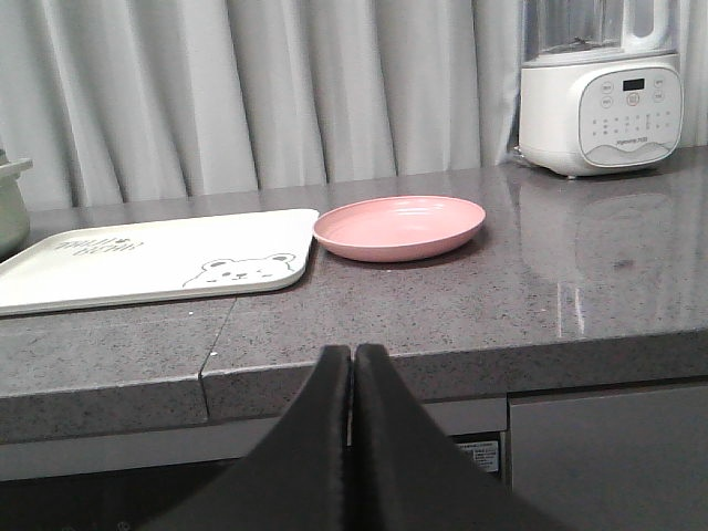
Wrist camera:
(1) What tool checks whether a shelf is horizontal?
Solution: A spirit level
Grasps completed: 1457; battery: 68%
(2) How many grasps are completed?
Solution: 1457 grasps
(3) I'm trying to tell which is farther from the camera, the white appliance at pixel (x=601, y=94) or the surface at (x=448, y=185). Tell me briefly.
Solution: The surface at (x=448, y=185), by depth.
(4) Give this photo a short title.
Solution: Kitchen counter with cutting board
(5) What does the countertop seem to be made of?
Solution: It seems to be made of polished, speckled grey stone.
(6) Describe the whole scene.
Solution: A speckled grey counter holds a pale board with a bear drawing, a shallow pink dish and a white appliance with a control panel. A light curtain hangs behind them, and part of a greenish object shows at the left edge. Dark gripper fingers reach in from the bottom.
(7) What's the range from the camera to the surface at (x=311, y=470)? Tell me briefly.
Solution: 71 millimeters or so.
